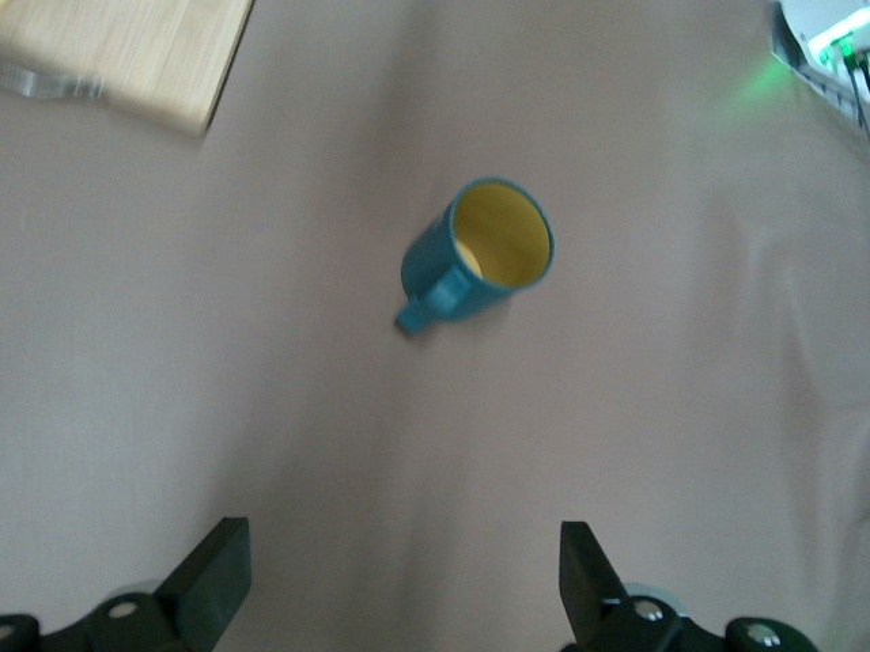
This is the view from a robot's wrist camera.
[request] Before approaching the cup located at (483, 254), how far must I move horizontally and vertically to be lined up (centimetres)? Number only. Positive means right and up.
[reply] +4.4, +10.0
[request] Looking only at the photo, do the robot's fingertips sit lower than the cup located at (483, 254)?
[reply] yes
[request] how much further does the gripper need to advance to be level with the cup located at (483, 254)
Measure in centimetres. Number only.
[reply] 25.9
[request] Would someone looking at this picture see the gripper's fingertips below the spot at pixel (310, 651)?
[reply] no
